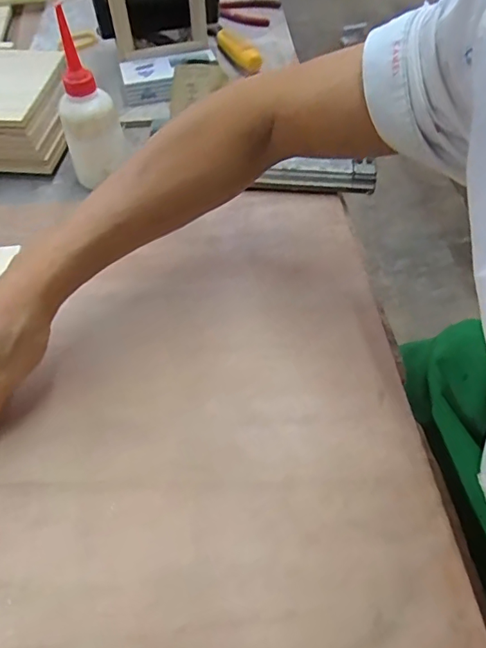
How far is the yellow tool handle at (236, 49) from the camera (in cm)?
70.1
